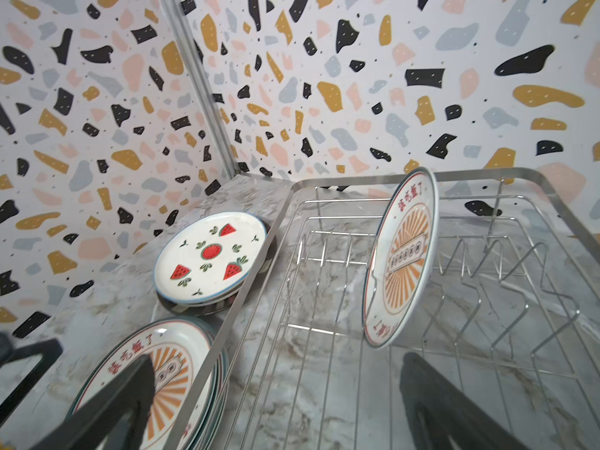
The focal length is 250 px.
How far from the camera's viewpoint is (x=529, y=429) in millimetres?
238

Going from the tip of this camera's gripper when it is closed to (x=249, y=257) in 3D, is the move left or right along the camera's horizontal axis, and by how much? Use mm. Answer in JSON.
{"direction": "left", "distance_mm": 77}

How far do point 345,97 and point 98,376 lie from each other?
559 mm

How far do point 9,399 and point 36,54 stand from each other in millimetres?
533

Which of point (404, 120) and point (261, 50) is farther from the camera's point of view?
point (261, 50)

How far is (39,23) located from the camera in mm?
406

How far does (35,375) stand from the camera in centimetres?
20.1

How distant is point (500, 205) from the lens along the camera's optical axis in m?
0.434

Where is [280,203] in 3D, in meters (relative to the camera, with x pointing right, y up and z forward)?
(-0.048, 0.048, 0.583)

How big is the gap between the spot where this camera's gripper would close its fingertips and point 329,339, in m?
0.251

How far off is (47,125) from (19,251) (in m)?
0.234

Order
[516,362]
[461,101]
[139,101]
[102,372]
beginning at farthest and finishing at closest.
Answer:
[139,101]
[461,101]
[102,372]
[516,362]

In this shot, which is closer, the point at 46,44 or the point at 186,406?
the point at 186,406

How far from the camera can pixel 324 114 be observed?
20.40 inches

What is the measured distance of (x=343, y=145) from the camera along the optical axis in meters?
0.535

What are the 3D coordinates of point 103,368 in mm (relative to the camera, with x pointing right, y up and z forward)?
(-262, -179, 314)

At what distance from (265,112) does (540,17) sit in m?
0.460

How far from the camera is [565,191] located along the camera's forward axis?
0.380m

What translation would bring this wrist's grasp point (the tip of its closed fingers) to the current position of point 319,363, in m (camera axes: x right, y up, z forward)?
(0.031, -0.105, 0.212)

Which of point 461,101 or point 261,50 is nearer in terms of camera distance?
point 461,101

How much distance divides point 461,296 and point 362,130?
308 millimetres

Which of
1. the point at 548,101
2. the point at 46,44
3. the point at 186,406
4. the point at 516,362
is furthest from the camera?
the point at 46,44

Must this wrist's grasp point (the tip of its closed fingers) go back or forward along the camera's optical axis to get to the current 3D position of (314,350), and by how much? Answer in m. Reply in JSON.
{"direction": "forward", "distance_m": 0.224}

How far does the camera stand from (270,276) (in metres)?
0.421

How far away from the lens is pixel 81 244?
52.0 cm

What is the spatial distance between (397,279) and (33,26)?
2.295 feet

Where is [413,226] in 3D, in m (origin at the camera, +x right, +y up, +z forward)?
(0.118, -0.001, 0.278)
